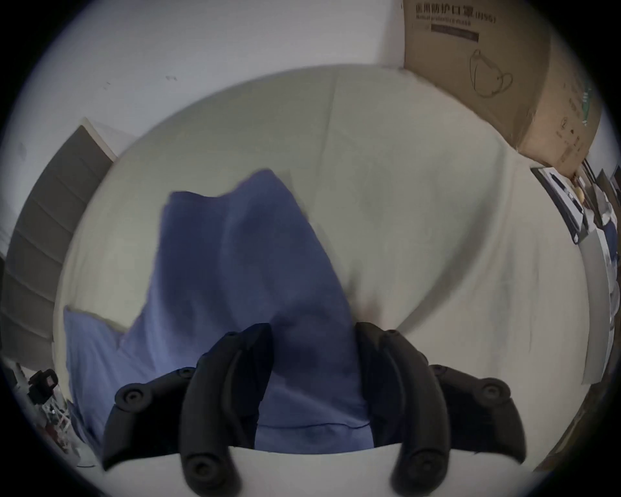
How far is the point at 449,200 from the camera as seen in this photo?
5.12 inches

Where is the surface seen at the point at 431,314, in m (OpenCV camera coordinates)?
(0.077, 0.042, 0.096)

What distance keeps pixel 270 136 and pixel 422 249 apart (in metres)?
0.213

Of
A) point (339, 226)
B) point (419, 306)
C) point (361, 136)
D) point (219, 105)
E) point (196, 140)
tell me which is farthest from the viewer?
point (219, 105)

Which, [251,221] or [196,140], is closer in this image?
[251,221]

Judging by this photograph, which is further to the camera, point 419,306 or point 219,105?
point 219,105

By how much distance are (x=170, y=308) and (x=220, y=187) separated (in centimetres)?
14.7

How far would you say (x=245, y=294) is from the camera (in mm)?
169

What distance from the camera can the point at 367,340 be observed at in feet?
0.374

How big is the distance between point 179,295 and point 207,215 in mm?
104

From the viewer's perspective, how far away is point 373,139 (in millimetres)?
176

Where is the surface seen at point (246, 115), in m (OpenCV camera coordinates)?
(-0.111, -0.234, 0.255)

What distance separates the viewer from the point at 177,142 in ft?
0.883

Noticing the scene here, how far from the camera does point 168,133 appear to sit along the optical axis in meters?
0.326

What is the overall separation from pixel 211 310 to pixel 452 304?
0.210 meters

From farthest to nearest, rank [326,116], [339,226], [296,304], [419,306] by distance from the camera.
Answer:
[326,116]
[296,304]
[339,226]
[419,306]

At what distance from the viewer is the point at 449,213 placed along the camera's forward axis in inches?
4.92

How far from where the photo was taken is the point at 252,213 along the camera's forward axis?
144 millimetres

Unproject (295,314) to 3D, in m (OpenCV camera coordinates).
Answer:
(-0.012, 0.056, 0.150)

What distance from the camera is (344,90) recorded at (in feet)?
0.857

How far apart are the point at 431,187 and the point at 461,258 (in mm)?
71

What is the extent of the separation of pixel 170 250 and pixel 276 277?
0.147m
